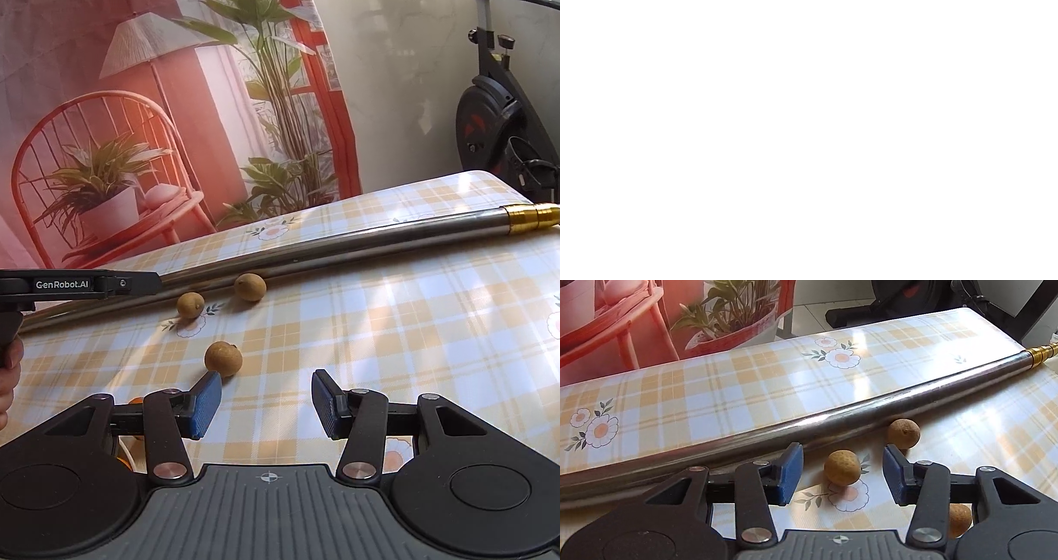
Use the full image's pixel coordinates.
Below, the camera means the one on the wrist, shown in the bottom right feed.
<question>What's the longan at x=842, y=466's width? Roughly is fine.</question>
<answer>3 cm.</answer>
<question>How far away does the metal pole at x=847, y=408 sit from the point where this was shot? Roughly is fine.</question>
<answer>23 cm.</answer>
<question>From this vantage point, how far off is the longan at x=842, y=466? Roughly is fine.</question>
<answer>19 cm.</answer>
